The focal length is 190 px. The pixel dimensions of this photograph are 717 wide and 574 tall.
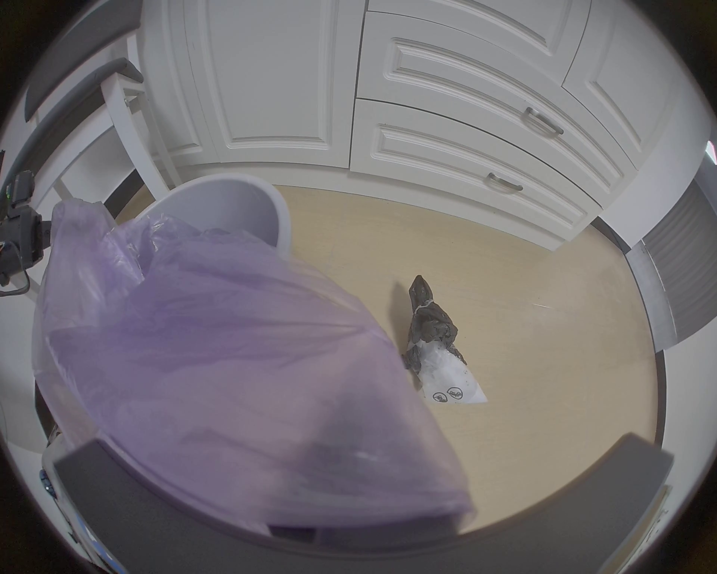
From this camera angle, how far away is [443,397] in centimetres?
26.6

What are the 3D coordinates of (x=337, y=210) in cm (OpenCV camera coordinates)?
(-5.7, -20.8, 49.8)

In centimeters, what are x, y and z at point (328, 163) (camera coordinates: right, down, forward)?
(-7.6, -32.0, 44.4)

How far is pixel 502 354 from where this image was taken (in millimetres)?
355

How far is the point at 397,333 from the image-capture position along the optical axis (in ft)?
1.179

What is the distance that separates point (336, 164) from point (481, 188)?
1.273 ft

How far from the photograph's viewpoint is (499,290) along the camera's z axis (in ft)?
1.418

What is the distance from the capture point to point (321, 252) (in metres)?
0.429

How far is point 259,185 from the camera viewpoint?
0.556 ft

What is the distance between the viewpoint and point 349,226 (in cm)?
47.5

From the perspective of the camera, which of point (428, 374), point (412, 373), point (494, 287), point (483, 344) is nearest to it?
point (428, 374)

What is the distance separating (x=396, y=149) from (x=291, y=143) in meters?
0.260

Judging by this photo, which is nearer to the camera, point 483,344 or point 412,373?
point 412,373

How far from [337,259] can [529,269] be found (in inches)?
23.13

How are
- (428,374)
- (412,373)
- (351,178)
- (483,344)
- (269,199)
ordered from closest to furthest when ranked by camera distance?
1. (269,199)
2. (428,374)
3. (412,373)
4. (483,344)
5. (351,178)

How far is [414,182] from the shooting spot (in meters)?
0.459

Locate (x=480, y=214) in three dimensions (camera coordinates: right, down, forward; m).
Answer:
(0.370, -0.221, 0.509)

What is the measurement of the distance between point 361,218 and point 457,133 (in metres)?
0.307

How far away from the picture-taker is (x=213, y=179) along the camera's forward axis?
17.2 centimetres

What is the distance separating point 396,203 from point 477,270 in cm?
29.4

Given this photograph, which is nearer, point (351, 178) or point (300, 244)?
point (300, 244)

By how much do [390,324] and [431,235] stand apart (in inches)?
10.92

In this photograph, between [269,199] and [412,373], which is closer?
[269,199]
